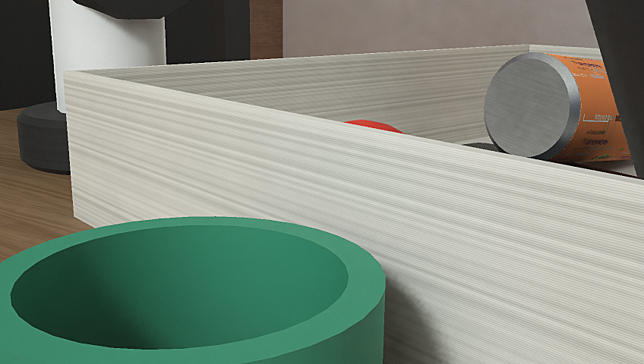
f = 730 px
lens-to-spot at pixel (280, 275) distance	8.1 inches
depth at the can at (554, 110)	16.4 inches
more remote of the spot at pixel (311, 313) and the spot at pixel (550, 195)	the spot at pixel (311, 313)
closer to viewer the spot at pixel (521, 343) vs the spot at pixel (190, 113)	the spot at pixel (521, 343)
